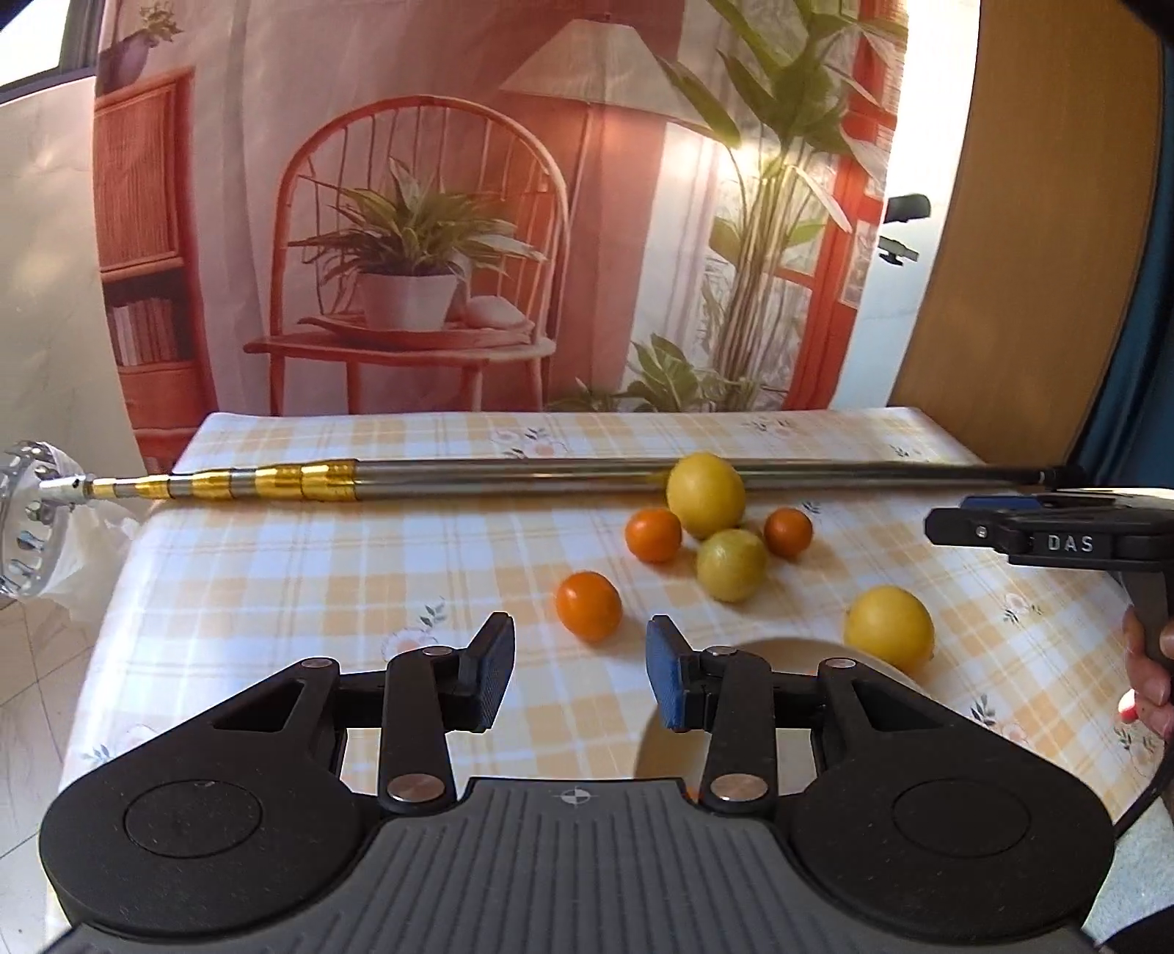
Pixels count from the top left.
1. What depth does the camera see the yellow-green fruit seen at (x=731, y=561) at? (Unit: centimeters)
Its depth is about 33.0 cm.
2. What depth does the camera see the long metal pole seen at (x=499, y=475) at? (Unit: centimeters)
Its depth is about 39.5 cm.
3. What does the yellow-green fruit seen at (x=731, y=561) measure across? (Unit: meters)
Approximately 0.046 m.
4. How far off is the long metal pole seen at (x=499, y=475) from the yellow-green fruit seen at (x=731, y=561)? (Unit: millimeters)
~174 mm
